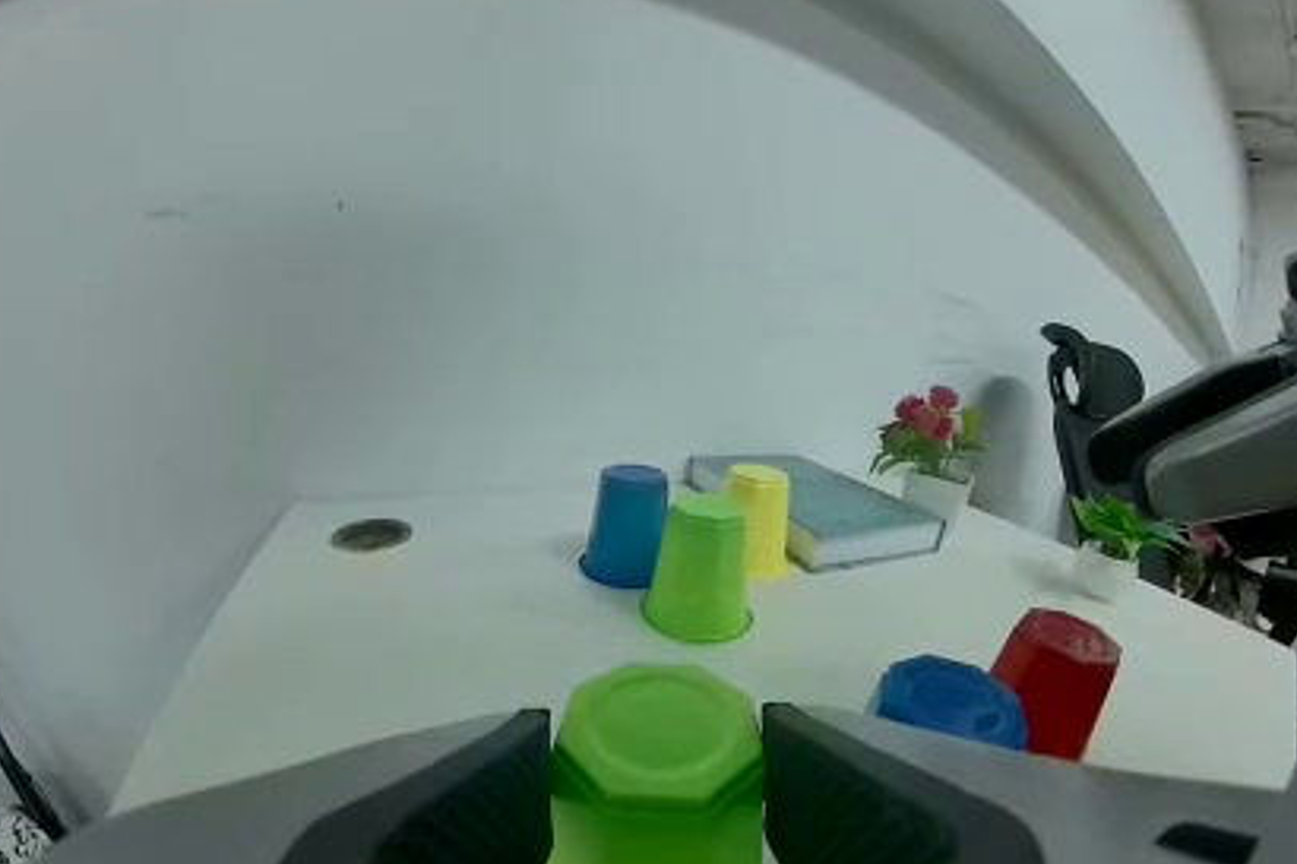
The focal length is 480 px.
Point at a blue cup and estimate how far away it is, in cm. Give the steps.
Location: (631, 517)
Endpoints: (613, 583), (640, 466)
Size in pixels = sqrt((640 - 613)^2 + (583 - 466)^2) = 120 px
Actual size: about 8.5 cm
Depth = focal length * actual size / size in pixels = 480 * 8.5 / 120 = 34.0 cm
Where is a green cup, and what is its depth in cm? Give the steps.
Location: (700, 571)
Endpoints: (697, 495), (697, 640)
Size in pixels = 640 - 495 = 145 px
Actual size: about 8.7 cm
Depth = focal length * actual size / size in pixels = 480 * 8.7 / 145 = 28.8 cm
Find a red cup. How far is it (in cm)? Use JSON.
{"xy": [1058, 663], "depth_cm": 14.8}
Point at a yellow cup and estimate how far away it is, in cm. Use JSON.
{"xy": [757, 488], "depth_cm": 35.5}
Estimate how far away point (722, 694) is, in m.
0.11
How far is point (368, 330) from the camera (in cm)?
40.2
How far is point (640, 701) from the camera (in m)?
0.11
